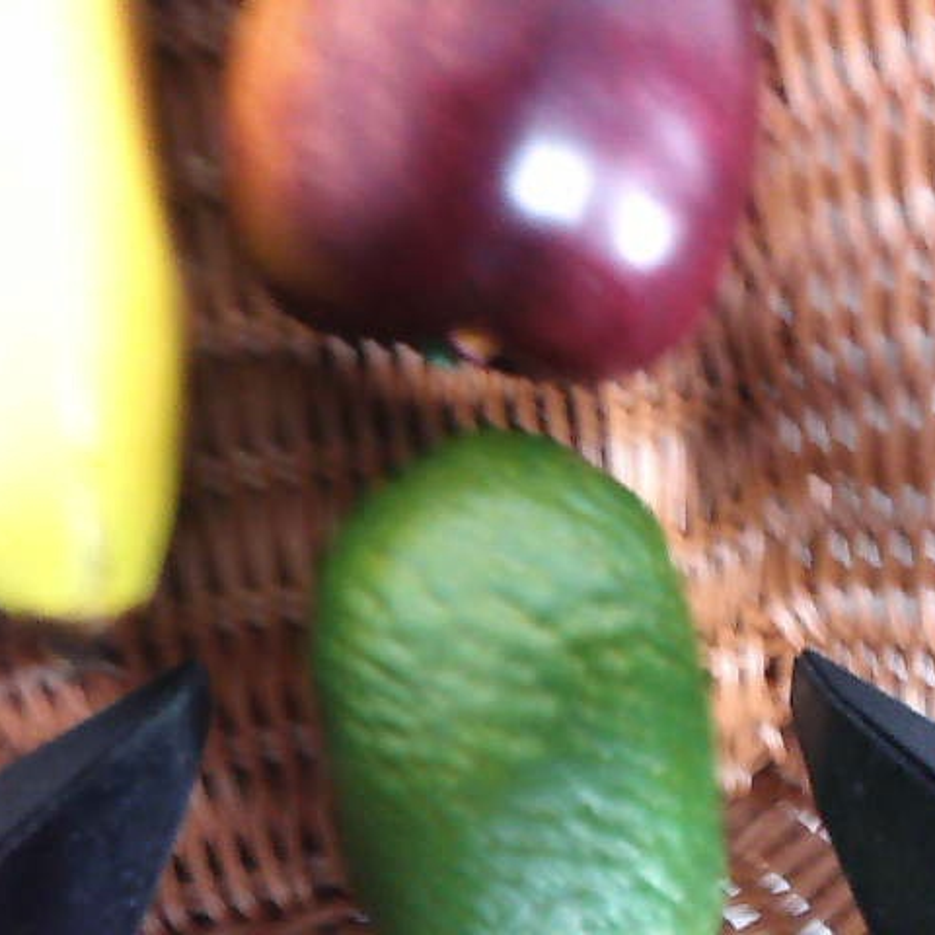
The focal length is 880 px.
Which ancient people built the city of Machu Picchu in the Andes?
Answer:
The Inca built Machu Picchu.
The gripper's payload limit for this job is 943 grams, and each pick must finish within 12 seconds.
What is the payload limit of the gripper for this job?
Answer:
The payload limit is 943 grams.
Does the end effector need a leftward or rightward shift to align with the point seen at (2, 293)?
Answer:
left
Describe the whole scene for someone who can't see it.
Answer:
A close-up, slightly blurry view looks onto brown woven wicker. A wrinkled green fruit lies at the bottom centre, with a shiny purplish-red fruit above it and a smooth yellow item at the left edge. Two black gripper tips reach in from the lower corners.
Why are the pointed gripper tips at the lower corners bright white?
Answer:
They aren't white; the gripper tips are black.
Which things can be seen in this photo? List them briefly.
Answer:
Green fruit, dark purplish-red fruit, yellow item, woven wicker, two black gripper tips
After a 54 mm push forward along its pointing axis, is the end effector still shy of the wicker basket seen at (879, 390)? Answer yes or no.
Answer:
no
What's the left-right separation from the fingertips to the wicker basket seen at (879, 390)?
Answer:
56 mm right
